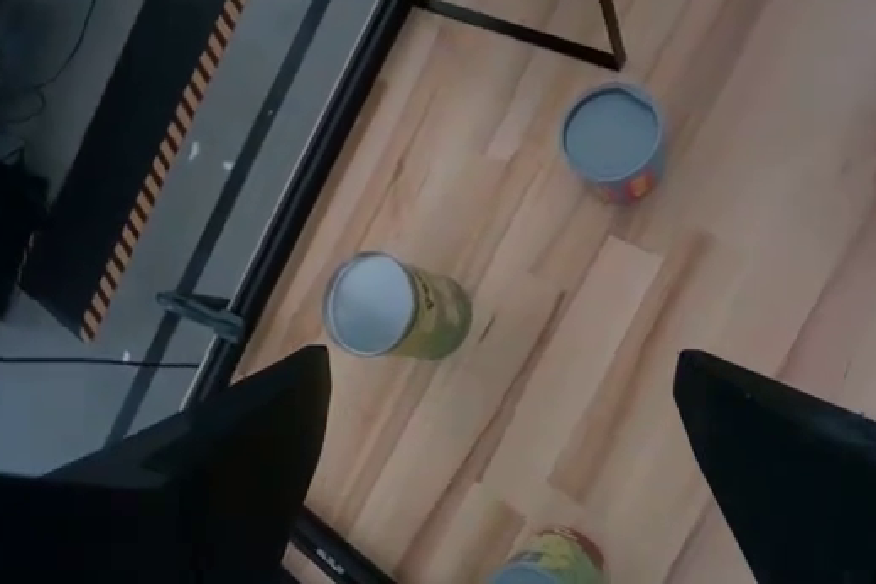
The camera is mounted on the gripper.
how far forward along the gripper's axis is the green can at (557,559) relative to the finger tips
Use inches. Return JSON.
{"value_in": 5.8}
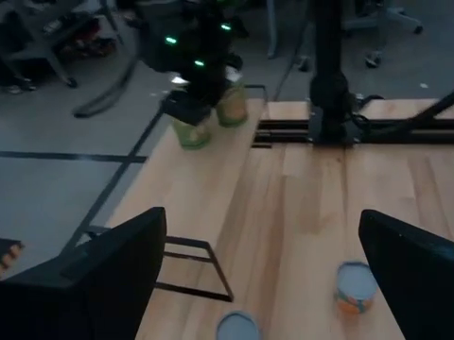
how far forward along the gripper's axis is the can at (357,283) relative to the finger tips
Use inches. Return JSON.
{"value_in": 11.1}
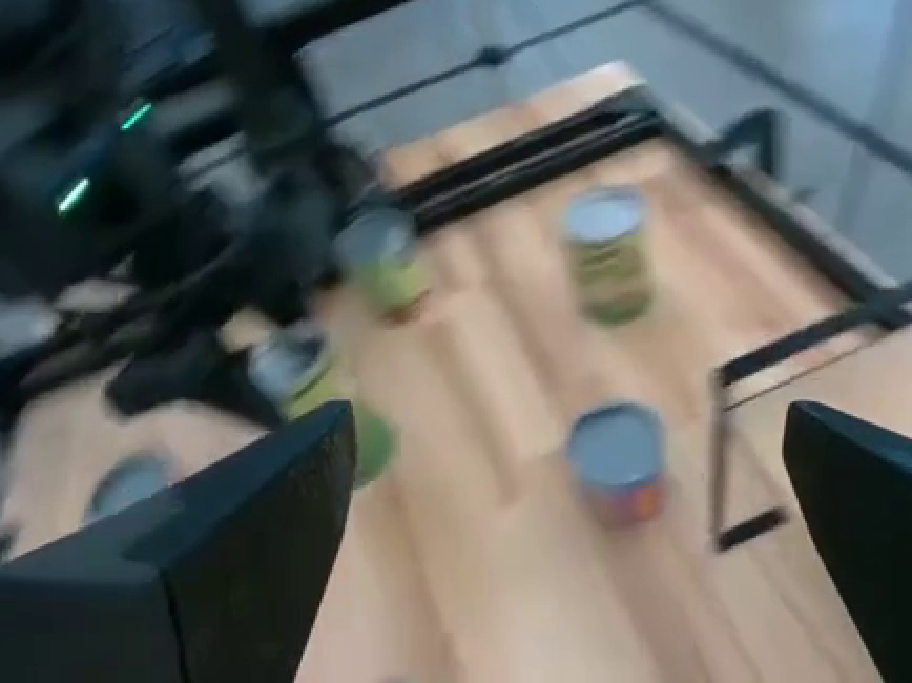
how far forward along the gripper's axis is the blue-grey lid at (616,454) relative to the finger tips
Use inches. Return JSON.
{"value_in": 11.3}
